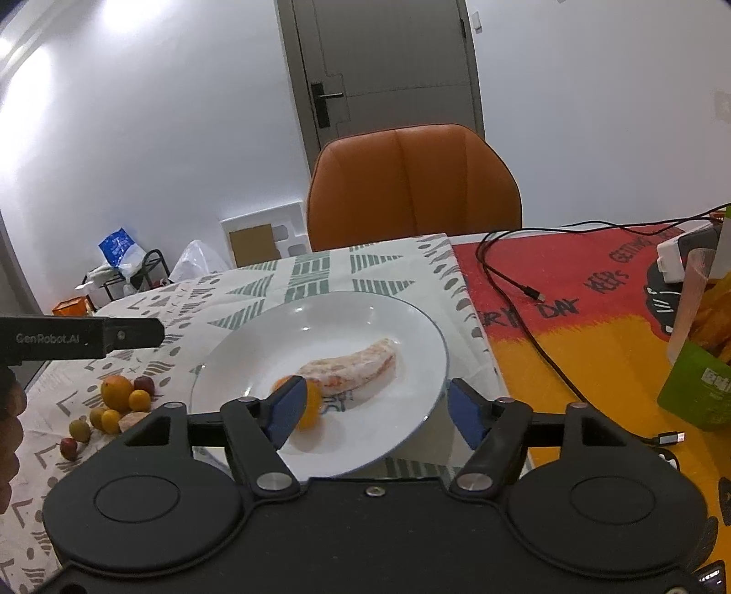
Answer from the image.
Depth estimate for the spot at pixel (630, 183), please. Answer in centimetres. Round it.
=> Around 62 cm
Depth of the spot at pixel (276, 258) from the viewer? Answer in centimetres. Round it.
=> Around 177 cm
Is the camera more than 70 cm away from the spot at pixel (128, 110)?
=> Yes
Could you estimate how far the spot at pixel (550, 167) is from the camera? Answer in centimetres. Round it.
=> Around 101 cm
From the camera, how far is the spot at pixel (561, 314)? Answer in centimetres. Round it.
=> Around 32 cm
